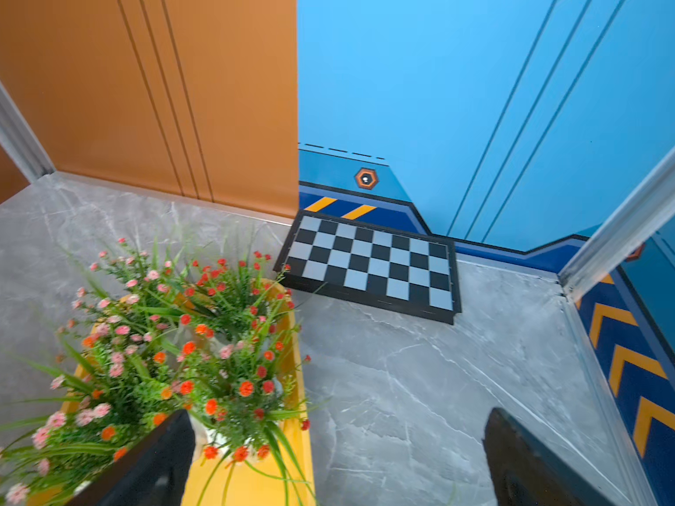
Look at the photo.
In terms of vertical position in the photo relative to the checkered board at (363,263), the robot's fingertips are further down.
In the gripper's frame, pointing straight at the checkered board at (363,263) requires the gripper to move down.
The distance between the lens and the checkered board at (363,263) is 0.522 m.
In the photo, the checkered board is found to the right of the gripper.
